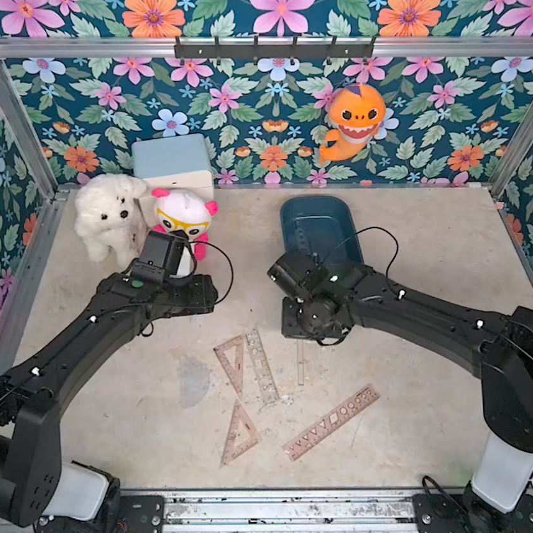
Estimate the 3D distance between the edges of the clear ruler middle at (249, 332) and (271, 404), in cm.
14.6
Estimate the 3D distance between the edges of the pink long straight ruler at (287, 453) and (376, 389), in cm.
20.5
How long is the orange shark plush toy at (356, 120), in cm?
15.4
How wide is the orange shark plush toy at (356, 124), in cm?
10.3
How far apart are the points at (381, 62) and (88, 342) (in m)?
0.821
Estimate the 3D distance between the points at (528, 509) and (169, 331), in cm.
69.6
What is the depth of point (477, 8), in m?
0.908
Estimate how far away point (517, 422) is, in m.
0.478
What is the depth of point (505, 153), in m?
1.186
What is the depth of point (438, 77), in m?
1.030
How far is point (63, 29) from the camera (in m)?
0.934
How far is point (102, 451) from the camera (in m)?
0.836
